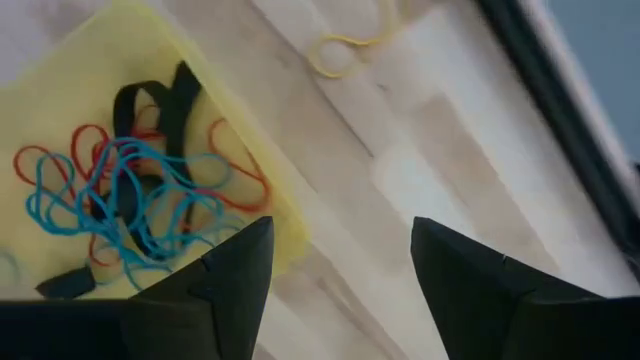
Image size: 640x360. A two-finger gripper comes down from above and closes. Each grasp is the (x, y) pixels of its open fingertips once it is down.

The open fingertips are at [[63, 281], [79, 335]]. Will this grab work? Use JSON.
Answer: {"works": false, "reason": "finger_hits_object"}

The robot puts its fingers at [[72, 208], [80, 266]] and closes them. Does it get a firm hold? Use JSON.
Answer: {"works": false, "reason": "finger_hits_object"}

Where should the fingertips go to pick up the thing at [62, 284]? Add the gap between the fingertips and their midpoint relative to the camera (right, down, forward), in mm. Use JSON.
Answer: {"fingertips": [[66, 246], [74, 301]], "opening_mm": 52, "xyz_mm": [-214, 82, 279]}

